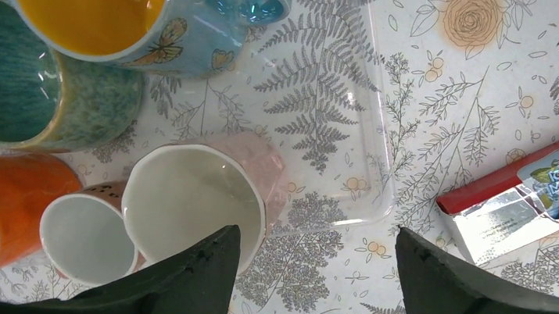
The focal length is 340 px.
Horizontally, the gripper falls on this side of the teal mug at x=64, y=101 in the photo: right
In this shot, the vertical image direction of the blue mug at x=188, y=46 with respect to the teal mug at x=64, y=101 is up.
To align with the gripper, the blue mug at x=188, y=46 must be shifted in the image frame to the right.
